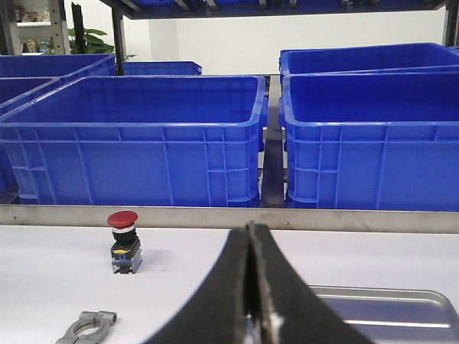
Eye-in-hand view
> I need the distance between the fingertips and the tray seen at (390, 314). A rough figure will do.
362 millimeters
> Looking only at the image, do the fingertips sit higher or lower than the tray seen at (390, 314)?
higher
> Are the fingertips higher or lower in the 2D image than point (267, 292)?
higher
